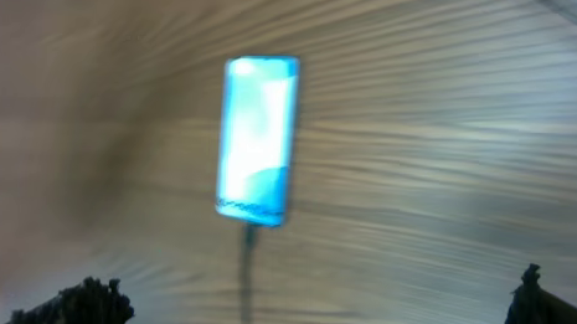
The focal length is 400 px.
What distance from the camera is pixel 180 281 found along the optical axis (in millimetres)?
460

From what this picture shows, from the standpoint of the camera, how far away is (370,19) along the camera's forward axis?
0.330 m

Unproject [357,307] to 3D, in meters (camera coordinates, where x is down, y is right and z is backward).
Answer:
(0.126, 0.061, -0.347)

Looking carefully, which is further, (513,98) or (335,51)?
(335,51)

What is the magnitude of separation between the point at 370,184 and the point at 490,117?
0.108m

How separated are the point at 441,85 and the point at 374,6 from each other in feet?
0.287

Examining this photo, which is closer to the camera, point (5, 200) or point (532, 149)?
point (532, 149)

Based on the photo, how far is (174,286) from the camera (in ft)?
1.526

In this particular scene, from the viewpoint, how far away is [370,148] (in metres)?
0.335

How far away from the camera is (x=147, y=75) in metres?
0.476

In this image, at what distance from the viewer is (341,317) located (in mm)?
356

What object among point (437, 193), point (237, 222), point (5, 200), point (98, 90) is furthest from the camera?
point (5, 200)

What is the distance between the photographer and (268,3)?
38.3 centimetres

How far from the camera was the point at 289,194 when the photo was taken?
379 mm

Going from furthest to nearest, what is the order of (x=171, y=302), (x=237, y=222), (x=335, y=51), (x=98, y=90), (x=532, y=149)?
(x=98, y=90), (x=171, y=302), (x=237, y=222), (x=335, y=51), (x=532, y=149)

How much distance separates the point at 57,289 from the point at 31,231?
10.0cm

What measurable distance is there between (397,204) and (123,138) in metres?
0.345

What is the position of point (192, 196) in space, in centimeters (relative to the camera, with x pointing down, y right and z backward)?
(3.7, -10.2, -44.4)

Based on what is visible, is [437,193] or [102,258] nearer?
[437,193]

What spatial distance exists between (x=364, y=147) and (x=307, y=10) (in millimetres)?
135

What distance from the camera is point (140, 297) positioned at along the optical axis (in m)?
0.497

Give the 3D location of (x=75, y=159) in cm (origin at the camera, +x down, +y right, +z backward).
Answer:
(-0.4, -28.4, -55.7)

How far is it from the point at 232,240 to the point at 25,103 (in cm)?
42.1
